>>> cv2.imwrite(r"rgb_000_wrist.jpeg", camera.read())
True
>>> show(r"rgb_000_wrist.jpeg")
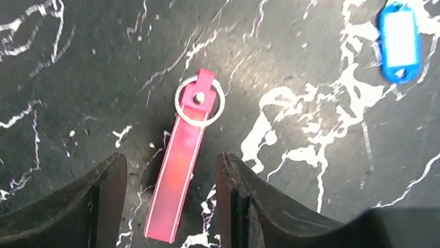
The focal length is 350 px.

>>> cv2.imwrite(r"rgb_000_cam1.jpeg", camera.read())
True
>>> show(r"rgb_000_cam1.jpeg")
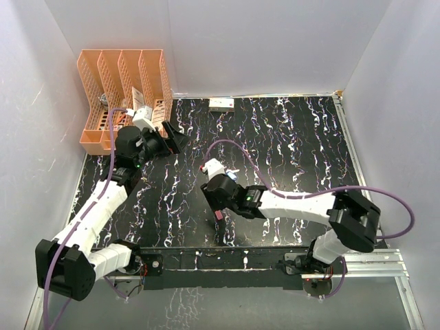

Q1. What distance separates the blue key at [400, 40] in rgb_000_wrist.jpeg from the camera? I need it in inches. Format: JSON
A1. {"answer_in": 8.2}

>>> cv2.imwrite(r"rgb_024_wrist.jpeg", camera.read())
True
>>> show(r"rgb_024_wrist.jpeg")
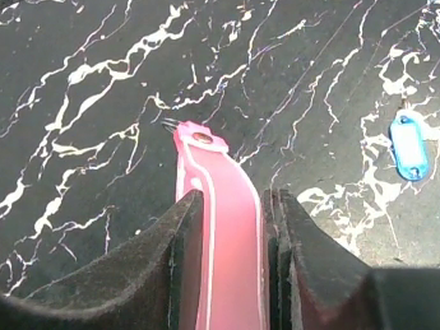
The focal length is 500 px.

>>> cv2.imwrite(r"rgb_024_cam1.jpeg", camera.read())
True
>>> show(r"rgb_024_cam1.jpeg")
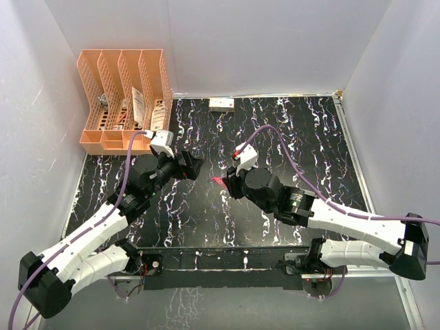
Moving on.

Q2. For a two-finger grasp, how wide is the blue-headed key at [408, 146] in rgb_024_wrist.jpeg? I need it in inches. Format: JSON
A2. {"answer_in": 1.0}

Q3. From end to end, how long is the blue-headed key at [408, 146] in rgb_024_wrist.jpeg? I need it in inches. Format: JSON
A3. {"answer_in": 2.2}

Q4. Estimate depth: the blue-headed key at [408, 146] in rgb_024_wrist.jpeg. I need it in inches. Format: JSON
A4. {"answer_in": 14.4}

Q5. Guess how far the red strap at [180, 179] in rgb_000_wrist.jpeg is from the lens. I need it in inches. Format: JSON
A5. {"answer_in": 8.1}

